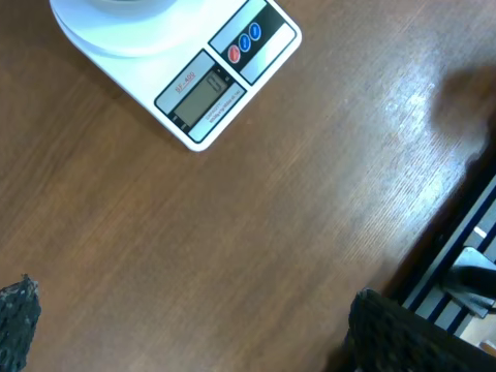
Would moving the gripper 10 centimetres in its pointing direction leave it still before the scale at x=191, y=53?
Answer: Yes
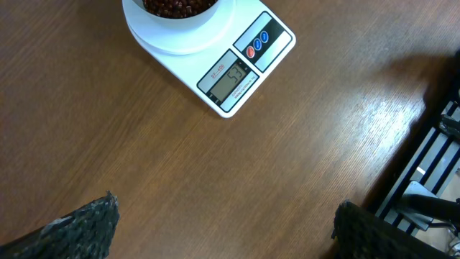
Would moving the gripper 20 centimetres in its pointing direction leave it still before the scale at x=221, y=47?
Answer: Yes
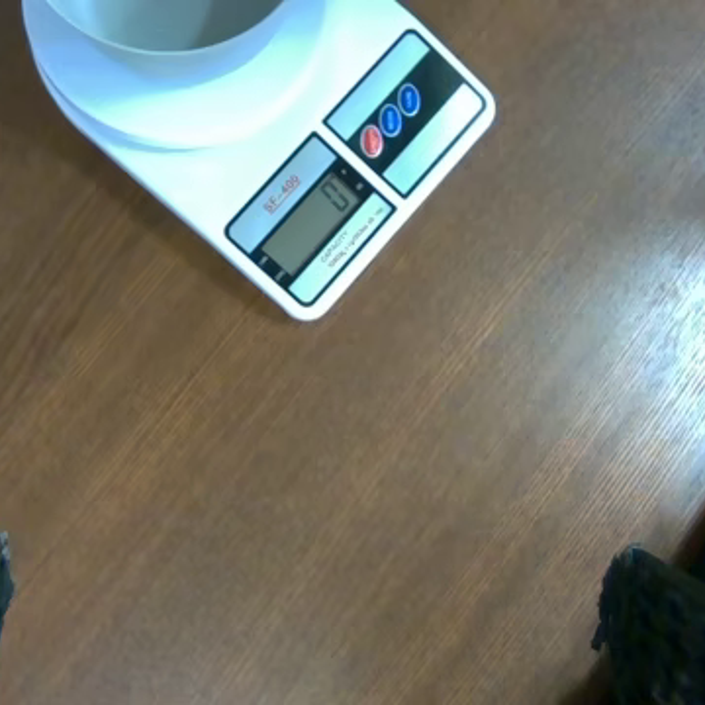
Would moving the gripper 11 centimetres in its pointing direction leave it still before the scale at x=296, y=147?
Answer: Yes
